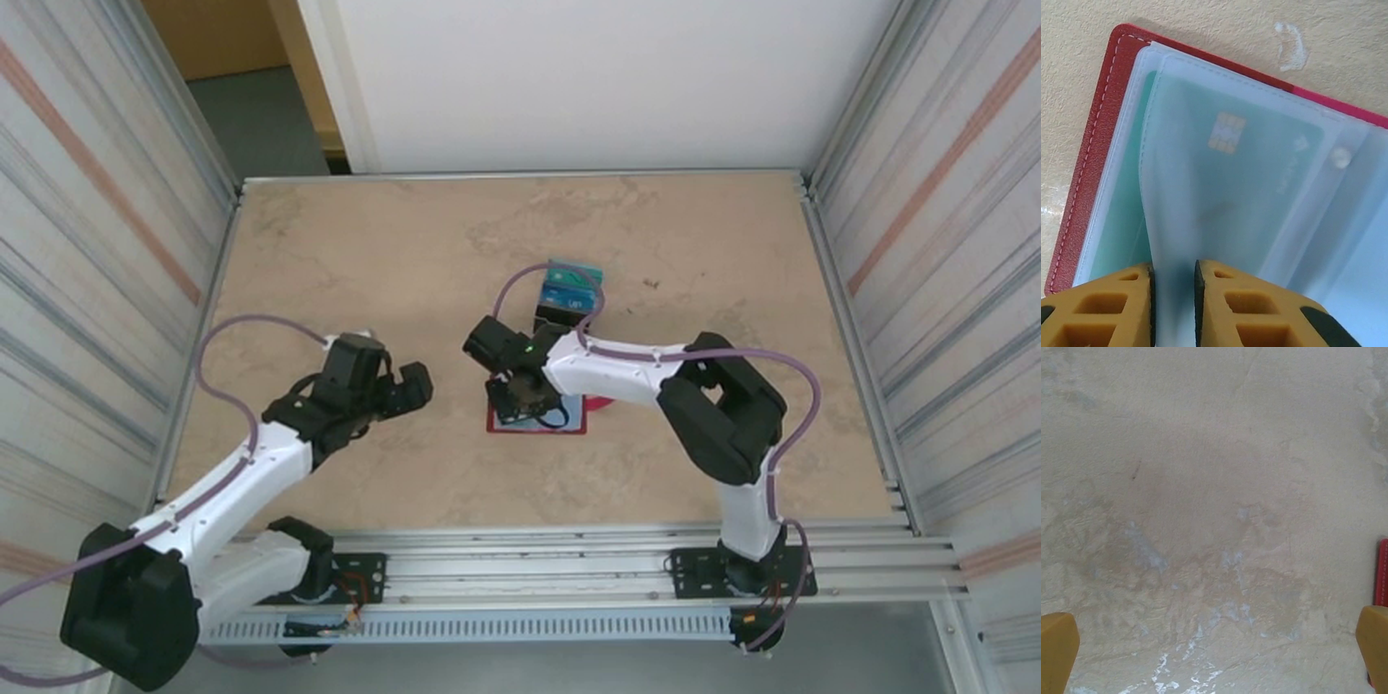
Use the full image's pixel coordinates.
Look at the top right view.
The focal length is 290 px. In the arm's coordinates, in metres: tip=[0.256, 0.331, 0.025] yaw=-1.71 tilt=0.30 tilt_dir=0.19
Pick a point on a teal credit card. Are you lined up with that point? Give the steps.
Teal credit card: at (1249, 166)
Spot straight below the gripper: (1178, 270)
Gap right in the picture ≈ 0.023 m
Gap up in the picture ≈ 0.035 m
Picture right, in the arm's axes = (cos(yaw), sin(yaw)) = (cos(-1.71), sin(-1.71)) = (-0.139, -0.990)
Picture up, in the arm's axes = (-sin(yaw), cos(yaw)) = (0.990, -0.139)
Move = gap right * picture right + gap up * picture up = 0.023 * (-0.139, -0.990) + 0.035 * (0.990, -0.139) = (0.031, -0.028) m
New position = tip + move = (0.256, 0.331) + (0.031, -0.028) = (0.287, 0.303) m
Distance to move = sqrt(0.031^2 + (-0.028)^2) = 0.042 m
Lined up (within 0.02 m)? 0.042 >= 0.02, so no
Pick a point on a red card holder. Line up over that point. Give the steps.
Red card holder: at (1086, 166)
Spot straight below the gripper: (1178, 270)
Gap right in the picture ≈ -0.033 m
Gap up in the picture ≈ 0.034 m
Picture right, in the arm's axes = (cos(yaw), sin(yaw)) = (cos(-1.71), sin(-1.71)) = (-0.139, -0.990)
Picture up, in the arm's axes = (-sin(yaw), cos(yaw)) = (0.990, -0.139)
Move = gap right * picture right + gap up * picture up = -0.033 * (-0.139, -0.990) + 0.034 * (0.990, -0.139) = (0.038, 0.028) m
New position = tip + move = (0.256, 0.331) + (0.038, 0.028) = (0.294, 0.359) m
Distance to move = sqrt(0.038^2 + 0.028^2) = 0.047 m
Already lined up (within 0.02 m)? 0.047 >= 0.02, so no
